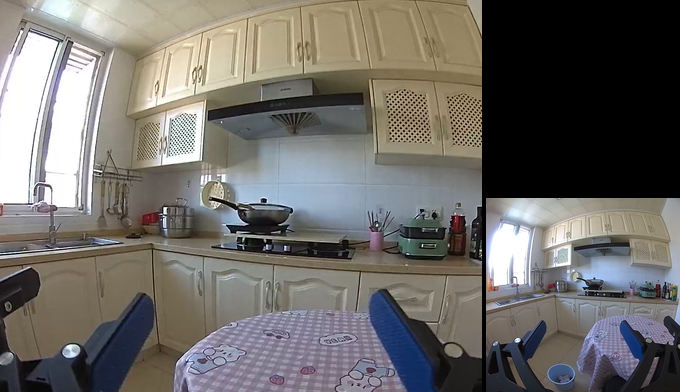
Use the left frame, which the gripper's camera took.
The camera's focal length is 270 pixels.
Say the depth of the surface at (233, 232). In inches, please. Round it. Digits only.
60
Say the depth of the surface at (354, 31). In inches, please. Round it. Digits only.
49
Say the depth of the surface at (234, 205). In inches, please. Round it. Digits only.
61
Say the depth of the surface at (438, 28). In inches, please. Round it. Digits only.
39
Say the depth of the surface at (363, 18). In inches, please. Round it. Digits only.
48
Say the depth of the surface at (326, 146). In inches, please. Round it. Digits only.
68
